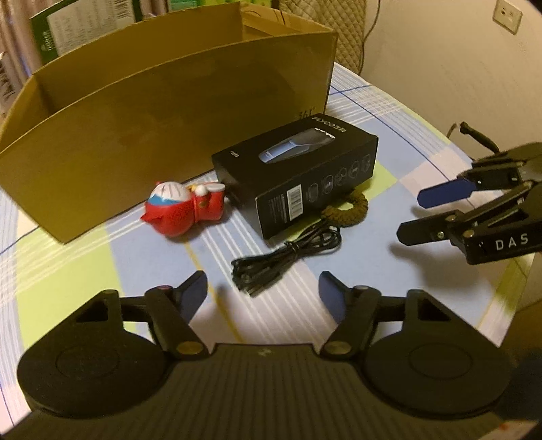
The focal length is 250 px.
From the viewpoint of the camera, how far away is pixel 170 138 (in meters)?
0.192

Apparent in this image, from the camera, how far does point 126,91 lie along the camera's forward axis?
0.454 feet

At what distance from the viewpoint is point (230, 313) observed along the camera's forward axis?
0.177m

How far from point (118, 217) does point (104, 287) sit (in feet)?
0.239

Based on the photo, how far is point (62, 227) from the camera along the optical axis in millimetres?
186

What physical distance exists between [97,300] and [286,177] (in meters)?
0.136

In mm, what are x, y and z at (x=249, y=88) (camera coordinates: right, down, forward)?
(-13, -106, 195)

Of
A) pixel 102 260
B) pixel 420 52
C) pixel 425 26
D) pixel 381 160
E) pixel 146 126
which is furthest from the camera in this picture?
pixel 420 52

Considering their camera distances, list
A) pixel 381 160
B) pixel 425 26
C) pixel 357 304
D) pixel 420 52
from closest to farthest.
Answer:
pixel 357 304, pixel 381 160, pixel 425 26, pixel 420 52

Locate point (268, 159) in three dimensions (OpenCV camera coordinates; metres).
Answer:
(0.003, -0.042, 0.191)

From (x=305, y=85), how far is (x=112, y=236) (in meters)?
0.239

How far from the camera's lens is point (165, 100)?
0.162 meters

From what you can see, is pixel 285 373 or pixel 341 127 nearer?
pixel 285 373

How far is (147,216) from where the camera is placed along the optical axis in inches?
7.00

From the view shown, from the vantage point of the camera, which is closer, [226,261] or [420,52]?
[226,261]

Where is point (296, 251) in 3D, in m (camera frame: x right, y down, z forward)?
(0.024, 0.028, 0.189)

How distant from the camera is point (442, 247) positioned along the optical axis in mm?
204

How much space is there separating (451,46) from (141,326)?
3.142 feet

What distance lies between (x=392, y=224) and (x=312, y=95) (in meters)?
0.154

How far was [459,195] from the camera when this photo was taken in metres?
0.157

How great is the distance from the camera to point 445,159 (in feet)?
0.905

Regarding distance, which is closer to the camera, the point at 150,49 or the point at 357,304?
the point at 357,304

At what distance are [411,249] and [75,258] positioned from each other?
1.054 feet
